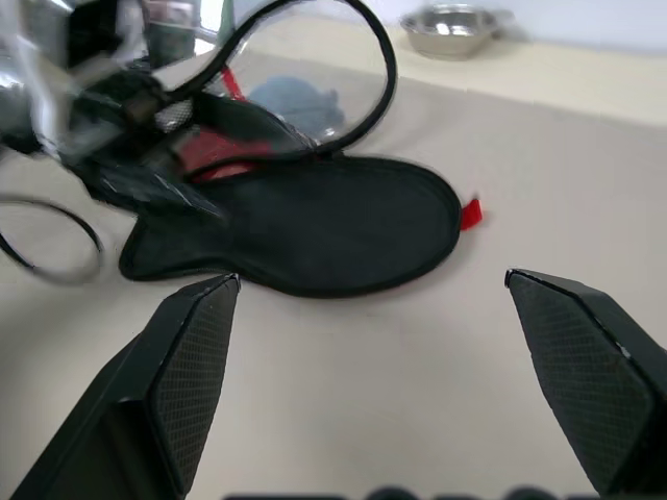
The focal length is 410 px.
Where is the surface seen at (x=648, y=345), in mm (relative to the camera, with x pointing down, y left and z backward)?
(15, -51, -65)

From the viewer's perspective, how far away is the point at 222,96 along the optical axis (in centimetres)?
24.7

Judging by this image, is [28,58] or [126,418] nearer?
[126,418]

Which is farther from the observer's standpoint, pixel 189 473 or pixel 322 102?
pixel 322 102

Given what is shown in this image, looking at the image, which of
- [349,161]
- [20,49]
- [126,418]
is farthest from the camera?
[349,161]

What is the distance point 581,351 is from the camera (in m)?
0.07

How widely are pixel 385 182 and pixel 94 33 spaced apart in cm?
23.7

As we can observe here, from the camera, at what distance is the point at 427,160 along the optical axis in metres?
0.40

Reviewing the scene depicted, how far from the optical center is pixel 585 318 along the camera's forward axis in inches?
2.84

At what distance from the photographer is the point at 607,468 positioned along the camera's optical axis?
2.63 inches

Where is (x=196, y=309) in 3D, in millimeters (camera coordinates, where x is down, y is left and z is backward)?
(11, 25, -77)

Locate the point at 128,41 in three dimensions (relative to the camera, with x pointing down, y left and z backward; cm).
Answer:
(-11.1, 10.6, -21.5)

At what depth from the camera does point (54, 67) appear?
0.20 m

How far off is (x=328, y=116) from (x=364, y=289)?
21.3 centimetres

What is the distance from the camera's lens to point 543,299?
8.7 centimetres

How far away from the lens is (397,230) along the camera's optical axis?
1.039 ft

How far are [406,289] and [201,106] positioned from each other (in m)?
0.18

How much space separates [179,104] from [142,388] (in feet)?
0.74

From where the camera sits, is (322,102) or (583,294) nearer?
(583,294)

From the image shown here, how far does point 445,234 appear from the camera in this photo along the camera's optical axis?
30.9 centimetres

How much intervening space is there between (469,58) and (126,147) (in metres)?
0.53

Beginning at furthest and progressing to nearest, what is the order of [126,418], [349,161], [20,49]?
1. [349,161]
2. [20,49]
3. [126,418]

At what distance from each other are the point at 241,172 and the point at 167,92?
0.14 metres
